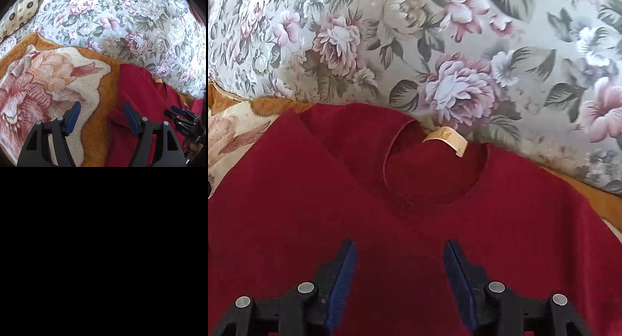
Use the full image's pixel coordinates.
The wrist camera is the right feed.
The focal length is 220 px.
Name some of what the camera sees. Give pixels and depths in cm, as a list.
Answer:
- tan neck label (447, 139): 20.4 cm
- dark red T-shirt (360, 206): 14.8 cm
- flowered duvet (431, 43): 19.2 cm

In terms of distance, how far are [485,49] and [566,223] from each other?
6.52 inches

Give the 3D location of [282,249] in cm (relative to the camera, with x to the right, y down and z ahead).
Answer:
(-8.7, 5.2, 11.9)

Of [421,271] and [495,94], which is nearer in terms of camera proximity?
[421,271]

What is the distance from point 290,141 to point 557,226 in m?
0.243

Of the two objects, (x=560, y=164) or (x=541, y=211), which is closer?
(x=541, y=211)

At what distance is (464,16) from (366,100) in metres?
0.150

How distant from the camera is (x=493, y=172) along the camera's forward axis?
19.1 cm

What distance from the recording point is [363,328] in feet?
0.321

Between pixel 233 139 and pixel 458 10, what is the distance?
0.333 metres

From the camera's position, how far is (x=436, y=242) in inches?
5.75

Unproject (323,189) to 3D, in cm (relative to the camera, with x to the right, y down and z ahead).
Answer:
(-6.6, 1.5, 15.1)

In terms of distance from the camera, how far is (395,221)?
14.6cm

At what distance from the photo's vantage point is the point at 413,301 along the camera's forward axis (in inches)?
4.44

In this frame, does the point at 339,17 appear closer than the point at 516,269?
No

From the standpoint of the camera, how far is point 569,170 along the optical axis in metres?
0.200

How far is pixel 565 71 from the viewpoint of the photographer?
0.156 metres

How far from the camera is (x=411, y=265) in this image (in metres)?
0.127
